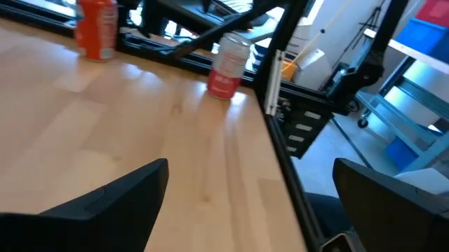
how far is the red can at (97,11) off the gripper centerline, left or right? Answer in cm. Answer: 22.8 centimeters to the left, more or less.
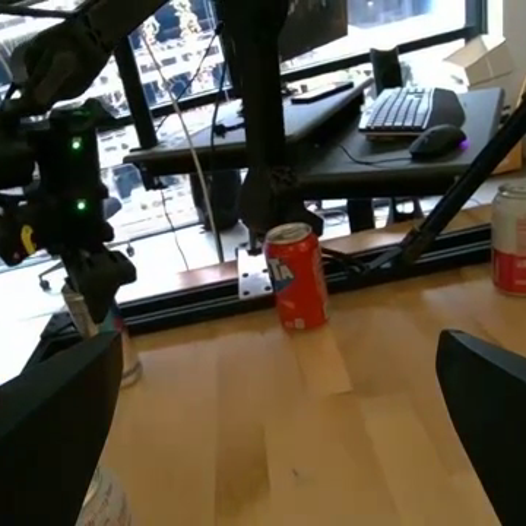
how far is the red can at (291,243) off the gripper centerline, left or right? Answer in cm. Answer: 5.7 centimeters to the right, more or less.
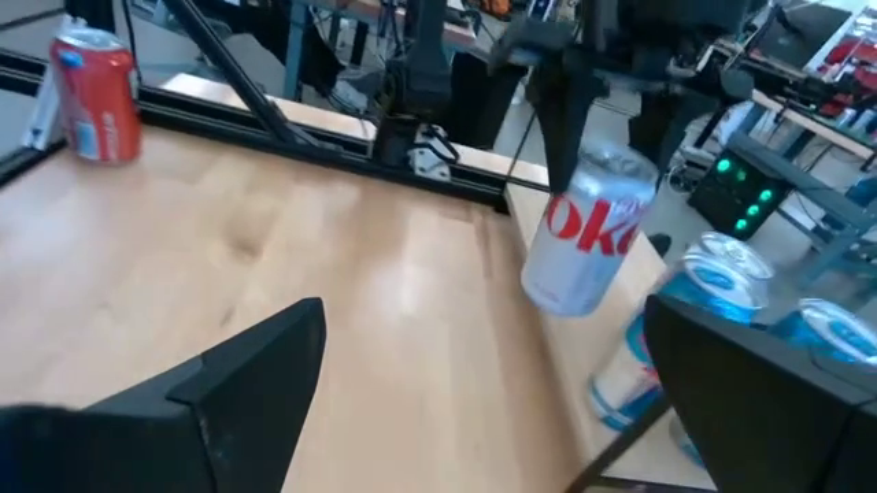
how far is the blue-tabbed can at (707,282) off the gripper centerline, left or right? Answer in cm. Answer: 15.1 centimeters to the right, more or less.
